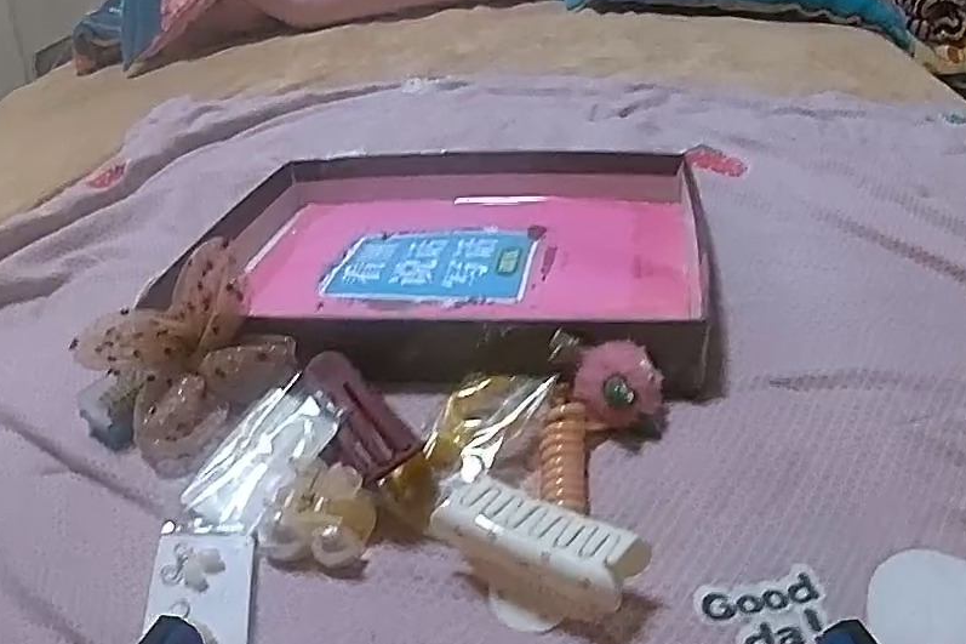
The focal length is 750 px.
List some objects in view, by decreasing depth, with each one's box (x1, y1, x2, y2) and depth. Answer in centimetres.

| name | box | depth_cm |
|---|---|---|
| pink box | [200, 150, 710, 395] | 44.5 |
| blue card | [321, 229, 538, 303] | 44.5 |

